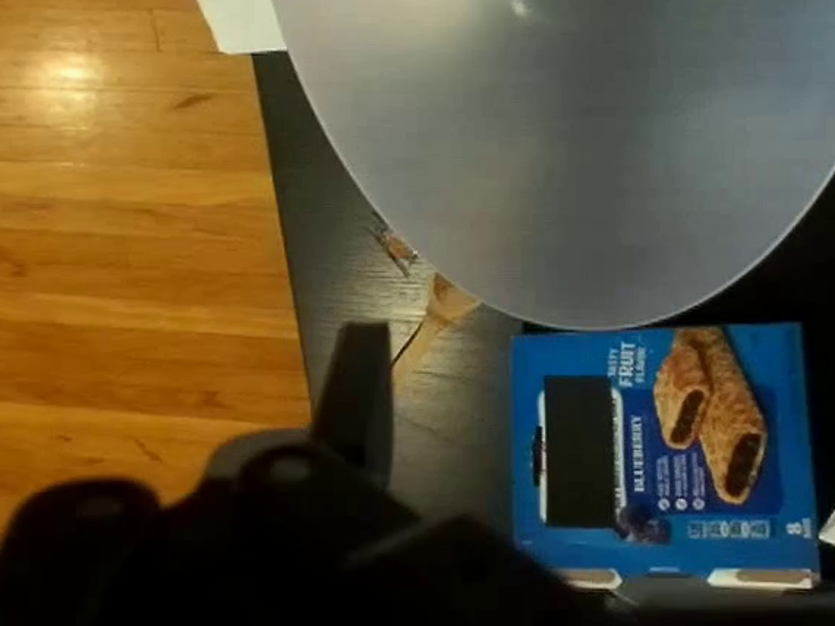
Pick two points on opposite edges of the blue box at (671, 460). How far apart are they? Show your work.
Real size: about 19.7 cm
Endpoints: (512, 467), (809, 455)
Apparent size = sqrt((809 - 512)^2 + (467 - 455)^2) = 297 px
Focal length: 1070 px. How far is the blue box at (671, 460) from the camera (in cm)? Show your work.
Distance = focal length * real size / apparent size = 1070 * 19.7 / 297 = 71.0 cm
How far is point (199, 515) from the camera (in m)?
0.12
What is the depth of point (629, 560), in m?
0.71
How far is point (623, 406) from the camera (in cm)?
72.6
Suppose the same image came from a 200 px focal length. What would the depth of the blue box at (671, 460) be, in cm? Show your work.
Distance = focal length * real size / apparent size = 200 * 19.7 / 297 = 13.3 cm
